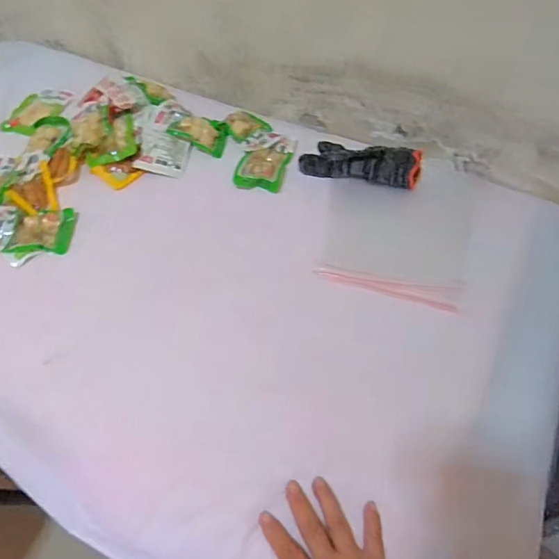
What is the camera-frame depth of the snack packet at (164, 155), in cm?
75.0
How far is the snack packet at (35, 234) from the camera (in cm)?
66.3
